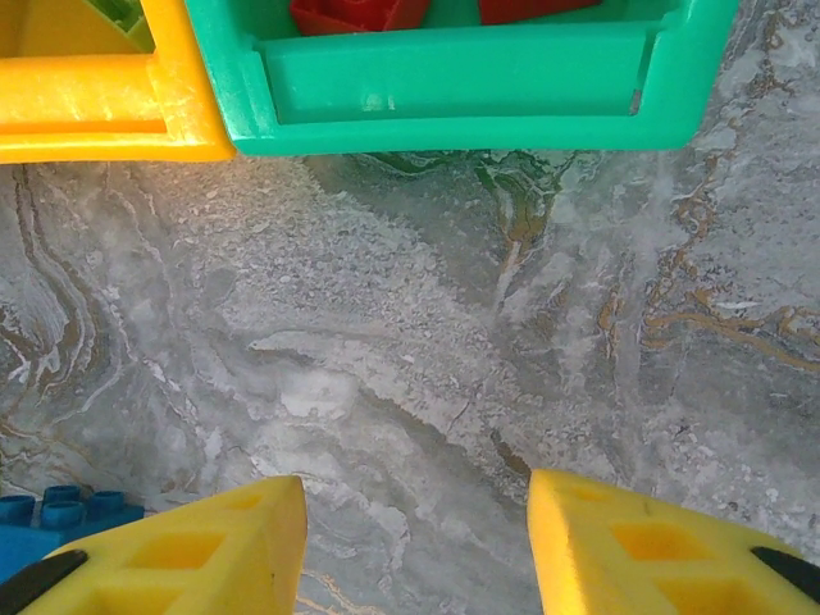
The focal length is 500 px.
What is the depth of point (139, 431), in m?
0.163
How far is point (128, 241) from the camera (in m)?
0.176
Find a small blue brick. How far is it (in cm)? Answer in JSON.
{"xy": [35, 528], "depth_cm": 13.0}
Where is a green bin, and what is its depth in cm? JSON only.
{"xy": [613, 76], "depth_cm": 11.6}
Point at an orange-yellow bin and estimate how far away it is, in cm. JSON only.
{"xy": [83, 96], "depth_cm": 13.8}
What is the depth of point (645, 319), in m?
0.143
